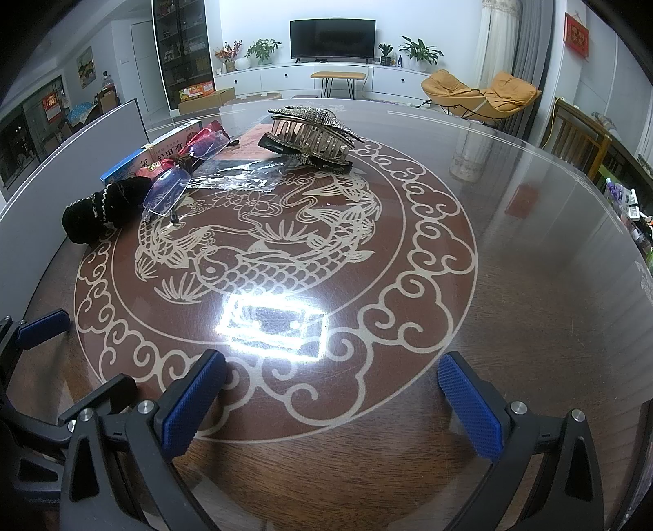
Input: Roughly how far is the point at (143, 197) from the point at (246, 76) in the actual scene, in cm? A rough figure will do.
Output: Best guess: 288 cm.
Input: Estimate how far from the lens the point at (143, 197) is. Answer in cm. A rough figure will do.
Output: Around 19 cm.
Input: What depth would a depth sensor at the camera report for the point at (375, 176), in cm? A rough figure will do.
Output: The camera is 22 cm from the point at (375, 176).
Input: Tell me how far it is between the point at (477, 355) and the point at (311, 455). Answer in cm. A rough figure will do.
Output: ~10 cm
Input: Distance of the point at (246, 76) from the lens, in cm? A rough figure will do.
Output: 196 cm, roughly.
